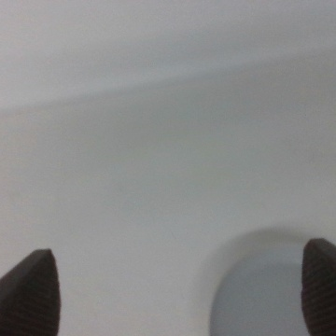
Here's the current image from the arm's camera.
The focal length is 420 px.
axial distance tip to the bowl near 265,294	26 cm.
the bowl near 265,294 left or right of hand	Right.
